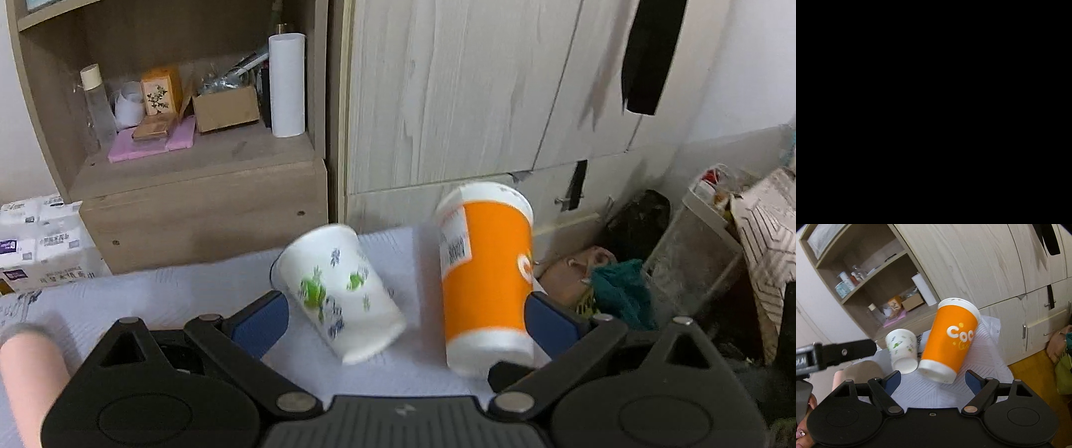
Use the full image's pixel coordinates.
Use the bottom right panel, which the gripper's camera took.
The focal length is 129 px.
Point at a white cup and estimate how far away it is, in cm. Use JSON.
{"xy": [903, 350], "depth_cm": 24.3}
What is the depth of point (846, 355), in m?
0.10
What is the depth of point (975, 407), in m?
0.06
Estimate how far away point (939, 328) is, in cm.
20.2
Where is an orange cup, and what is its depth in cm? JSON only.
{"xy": [951, 341], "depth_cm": 18.6}
